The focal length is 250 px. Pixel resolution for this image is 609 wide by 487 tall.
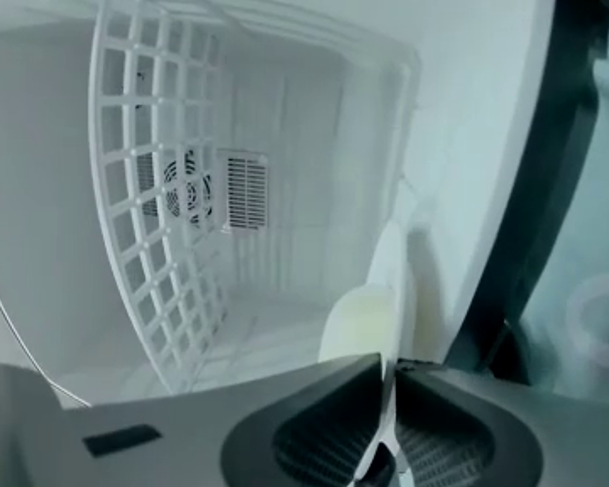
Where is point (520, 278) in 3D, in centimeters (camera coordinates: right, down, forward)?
(10.7, 2.0, 9.8)

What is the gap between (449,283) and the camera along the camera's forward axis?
112 millimetres

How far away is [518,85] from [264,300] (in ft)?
1.261

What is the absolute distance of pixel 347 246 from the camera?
0.323 metres

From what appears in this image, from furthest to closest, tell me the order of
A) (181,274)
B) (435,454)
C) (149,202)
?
1. (149,202)
2. (181,274)
3. (435,454)

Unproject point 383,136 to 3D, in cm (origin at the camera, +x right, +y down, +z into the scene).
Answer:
(8.0, -11.7, 25.3)

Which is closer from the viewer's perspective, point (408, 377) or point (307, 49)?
point (408, 377)

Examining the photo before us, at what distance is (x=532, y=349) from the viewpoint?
8.8 cm

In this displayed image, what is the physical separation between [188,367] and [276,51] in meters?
0.350

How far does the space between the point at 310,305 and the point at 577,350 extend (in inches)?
13.25

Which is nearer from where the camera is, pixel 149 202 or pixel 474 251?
pixel 474 251

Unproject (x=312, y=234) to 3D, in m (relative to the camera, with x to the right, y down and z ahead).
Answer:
(0.009, -0.012, 0.328)

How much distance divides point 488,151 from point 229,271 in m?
0.350

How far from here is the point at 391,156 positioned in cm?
25.7

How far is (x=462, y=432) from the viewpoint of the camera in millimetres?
55

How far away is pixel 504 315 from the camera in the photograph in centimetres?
10.8

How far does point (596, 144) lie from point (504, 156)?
0.048 metres

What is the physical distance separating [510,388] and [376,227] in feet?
0.833

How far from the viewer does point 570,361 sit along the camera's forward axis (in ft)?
0.207

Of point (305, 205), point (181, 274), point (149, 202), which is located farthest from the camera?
point (149, 202)

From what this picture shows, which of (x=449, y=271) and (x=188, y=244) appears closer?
(x=449, y=271)

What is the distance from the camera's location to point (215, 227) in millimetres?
327

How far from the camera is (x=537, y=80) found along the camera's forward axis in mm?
56
